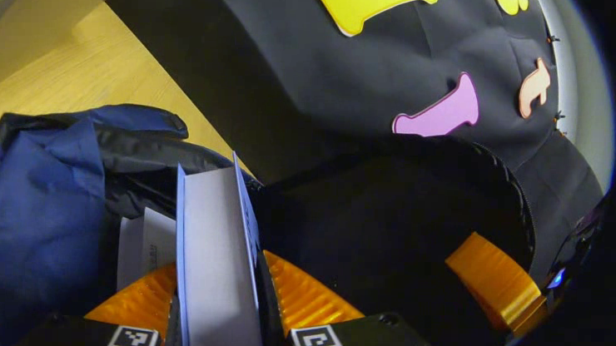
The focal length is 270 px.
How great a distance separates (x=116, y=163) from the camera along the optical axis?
0.173 metres

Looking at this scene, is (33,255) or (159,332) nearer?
(159,332)

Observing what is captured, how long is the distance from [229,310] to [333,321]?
4.6 cm

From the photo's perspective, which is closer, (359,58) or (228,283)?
(228,283)

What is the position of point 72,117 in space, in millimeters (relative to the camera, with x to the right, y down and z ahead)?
(-192, -51, 149)

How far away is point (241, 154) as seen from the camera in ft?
2.016

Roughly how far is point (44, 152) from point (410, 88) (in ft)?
2.071

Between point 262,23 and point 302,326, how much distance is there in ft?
1.598

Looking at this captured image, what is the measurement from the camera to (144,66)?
1.162 feet

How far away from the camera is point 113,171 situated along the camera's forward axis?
17.7 cm

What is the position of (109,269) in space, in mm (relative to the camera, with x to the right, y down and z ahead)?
(-141, 90, 145)

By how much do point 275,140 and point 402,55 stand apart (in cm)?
36.1

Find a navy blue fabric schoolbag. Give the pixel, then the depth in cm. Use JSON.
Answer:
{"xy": [47, 216], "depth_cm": 10.4}

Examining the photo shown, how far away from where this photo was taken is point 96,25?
0.247m

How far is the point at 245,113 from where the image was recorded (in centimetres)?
52.6

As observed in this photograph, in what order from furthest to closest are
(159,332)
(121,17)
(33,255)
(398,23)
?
(398,23) > (121,17) > (33,255) > (159,332)

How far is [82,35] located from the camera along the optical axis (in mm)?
214

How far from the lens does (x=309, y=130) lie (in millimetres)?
571
